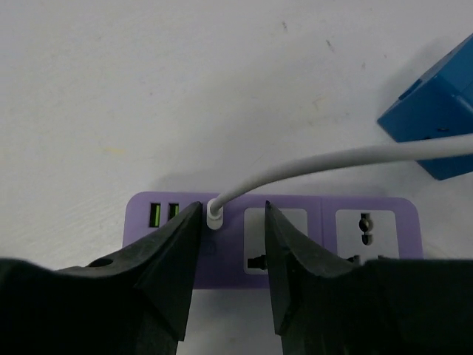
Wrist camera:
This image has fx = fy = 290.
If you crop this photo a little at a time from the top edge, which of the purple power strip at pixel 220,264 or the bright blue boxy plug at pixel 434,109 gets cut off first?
the bright blue boxy plug

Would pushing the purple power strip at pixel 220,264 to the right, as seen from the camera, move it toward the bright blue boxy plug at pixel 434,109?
yes

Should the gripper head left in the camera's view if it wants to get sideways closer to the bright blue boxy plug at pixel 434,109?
no

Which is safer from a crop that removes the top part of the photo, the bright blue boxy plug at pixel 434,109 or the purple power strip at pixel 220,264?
the purple power strip

